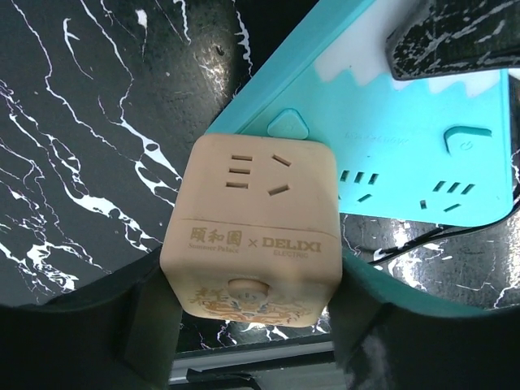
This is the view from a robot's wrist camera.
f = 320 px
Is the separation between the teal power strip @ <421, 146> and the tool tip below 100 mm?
Yes
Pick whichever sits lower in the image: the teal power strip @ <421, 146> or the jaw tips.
The jaw tips
